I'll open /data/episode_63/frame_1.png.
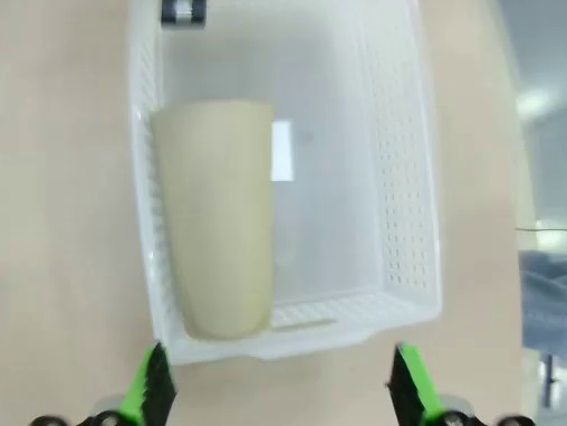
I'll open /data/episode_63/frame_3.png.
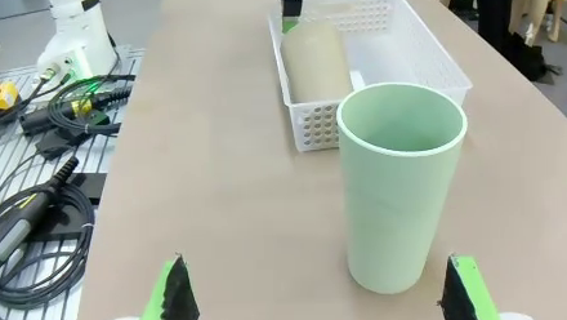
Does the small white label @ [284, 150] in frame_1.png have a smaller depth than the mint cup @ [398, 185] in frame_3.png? No
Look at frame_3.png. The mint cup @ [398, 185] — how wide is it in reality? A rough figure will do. 7cm
